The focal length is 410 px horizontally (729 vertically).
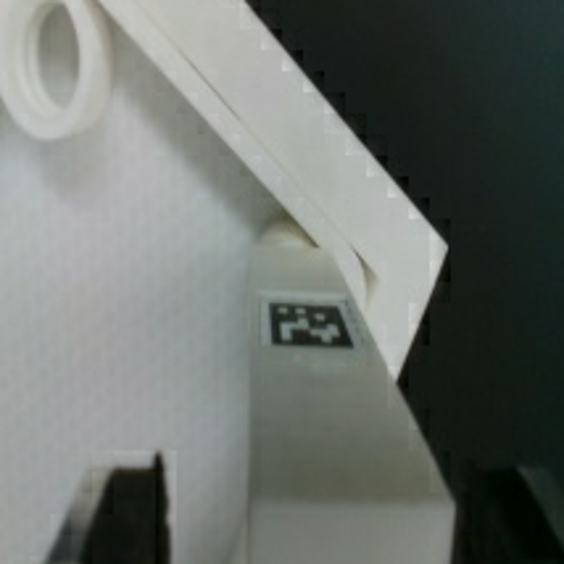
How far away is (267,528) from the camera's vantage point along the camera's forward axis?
0.201ft

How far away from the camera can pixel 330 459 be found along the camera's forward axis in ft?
0.23

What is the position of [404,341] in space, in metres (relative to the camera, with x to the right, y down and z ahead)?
(0.050, 0.014, 0.171)

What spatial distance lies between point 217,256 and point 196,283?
0.038 ft

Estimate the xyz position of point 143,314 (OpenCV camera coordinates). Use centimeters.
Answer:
(-6.2, 0.8, 18.8)

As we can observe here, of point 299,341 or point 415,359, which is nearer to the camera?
point 299,341

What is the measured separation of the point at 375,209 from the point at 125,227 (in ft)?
0.35

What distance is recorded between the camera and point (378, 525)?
0.06m

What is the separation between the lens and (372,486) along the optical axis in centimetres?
6.5

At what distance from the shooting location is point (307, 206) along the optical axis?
16.0 cm

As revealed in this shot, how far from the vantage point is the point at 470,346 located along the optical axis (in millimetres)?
202

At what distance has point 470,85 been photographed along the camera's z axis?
7.29 inches

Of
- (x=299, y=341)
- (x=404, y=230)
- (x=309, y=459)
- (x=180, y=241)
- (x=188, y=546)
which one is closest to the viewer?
(x=309, y=459)

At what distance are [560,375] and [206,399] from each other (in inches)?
6.88

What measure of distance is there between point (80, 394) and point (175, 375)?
0.04m

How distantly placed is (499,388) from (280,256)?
0.409 ft

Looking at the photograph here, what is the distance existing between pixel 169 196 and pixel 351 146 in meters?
0.08

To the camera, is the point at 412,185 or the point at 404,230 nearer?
the point at 404,230

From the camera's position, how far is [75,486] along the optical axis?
197mm

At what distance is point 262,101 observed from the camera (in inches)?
6.04

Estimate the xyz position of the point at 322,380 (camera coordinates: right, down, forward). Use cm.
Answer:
(0.9, 1.2, 8.9)

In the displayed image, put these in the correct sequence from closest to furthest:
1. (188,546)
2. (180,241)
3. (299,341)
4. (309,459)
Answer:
(309,459), (299,341), (180,241), (188,546)

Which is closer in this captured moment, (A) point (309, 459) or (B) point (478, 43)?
(A) point (309, 459)
